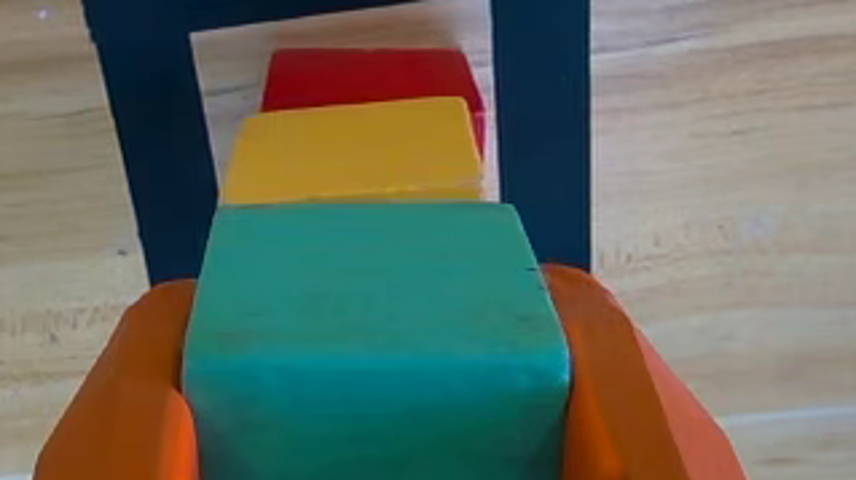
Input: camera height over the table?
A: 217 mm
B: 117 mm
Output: A
